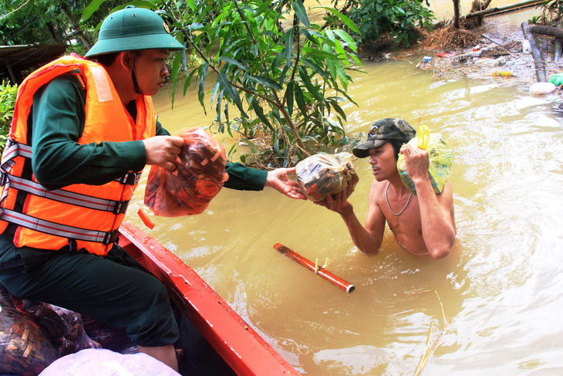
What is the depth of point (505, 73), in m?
5.902
